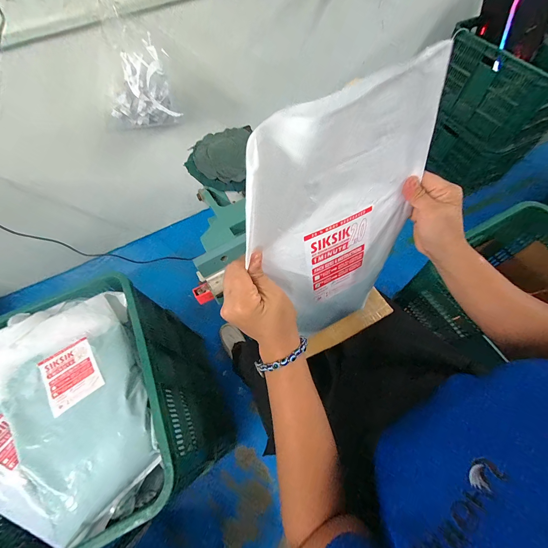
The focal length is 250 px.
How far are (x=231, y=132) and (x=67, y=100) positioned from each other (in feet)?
2.129

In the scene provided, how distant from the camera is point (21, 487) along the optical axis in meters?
0.436

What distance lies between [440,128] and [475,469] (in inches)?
63.99

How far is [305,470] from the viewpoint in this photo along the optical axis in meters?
0.258

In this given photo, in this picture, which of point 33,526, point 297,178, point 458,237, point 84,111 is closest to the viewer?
point 297,178

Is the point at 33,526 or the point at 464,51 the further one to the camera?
the point at 464,51

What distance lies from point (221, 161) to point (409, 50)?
1.127 meters

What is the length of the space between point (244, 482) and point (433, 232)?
1042 millimetres

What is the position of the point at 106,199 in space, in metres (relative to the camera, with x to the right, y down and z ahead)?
(-0.722, -0.321, 1.087)

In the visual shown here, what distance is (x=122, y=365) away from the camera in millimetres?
525

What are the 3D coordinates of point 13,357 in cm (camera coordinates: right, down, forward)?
(-53.6, 17.2, 51.9)

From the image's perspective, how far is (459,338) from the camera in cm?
64.8

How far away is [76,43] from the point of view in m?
0.694

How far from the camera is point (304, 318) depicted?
37.9 centimetres

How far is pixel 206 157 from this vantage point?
0.512m

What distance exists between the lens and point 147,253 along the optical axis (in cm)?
123.5

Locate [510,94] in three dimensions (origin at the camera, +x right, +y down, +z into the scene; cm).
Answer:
(98.1, -74.5, 104.9)

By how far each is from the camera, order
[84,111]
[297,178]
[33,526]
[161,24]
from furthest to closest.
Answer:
[84,111] > [161,24] > [33,526] > [297,178]

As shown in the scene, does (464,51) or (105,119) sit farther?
(464,51)

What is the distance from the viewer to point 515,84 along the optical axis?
1.014 metres

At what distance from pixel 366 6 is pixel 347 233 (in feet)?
3.553

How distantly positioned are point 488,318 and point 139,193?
4.201ft

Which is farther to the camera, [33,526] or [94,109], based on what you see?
[94,109]
